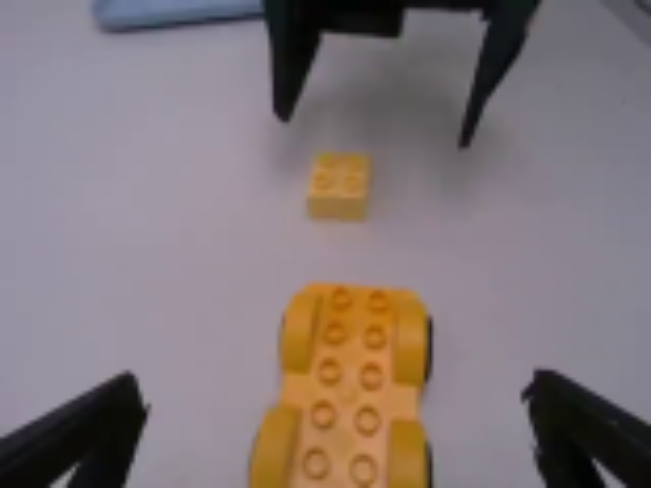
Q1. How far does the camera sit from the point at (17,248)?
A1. 22.9 cm

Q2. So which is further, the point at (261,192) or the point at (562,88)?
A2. The point at (562,88)

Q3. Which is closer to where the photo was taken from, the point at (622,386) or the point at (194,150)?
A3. The point at (622,386)

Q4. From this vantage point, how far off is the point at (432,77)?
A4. 31.1 cm

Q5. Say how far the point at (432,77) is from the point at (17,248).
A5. 30.5 cm

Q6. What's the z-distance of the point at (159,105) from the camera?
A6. 31.0 cm

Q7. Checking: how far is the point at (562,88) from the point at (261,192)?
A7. 23.5 cm

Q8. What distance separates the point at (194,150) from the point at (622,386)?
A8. 27.3 cm

